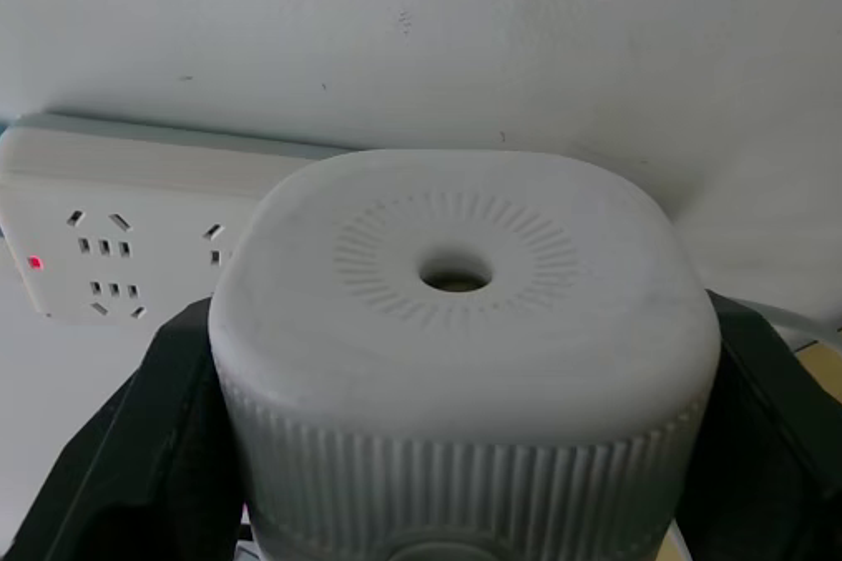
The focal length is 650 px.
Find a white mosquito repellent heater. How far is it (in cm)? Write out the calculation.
Location: (464, 341)
Opposite edges: (225, 390), (708, 390)
Size in pixels = 708 − 225 = 483 px
Real size ≈ 4.9 cm
Depth = focal length × real size ÷ size in pixels = 650 × 4.9 ÷ 483 = 6.6 cm
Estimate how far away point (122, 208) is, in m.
0.18
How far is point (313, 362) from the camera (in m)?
0.06
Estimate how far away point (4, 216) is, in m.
0.18
